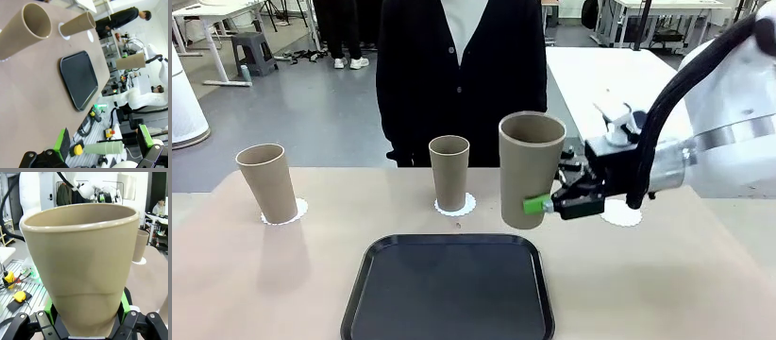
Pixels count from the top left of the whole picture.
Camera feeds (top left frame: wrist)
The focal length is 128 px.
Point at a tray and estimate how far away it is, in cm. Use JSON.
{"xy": [79, 78], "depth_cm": 65.1}
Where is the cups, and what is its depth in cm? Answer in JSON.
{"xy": [21, 31], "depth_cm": 18.9}
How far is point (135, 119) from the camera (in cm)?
325.3
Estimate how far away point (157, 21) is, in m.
4.102
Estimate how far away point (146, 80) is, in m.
2.511
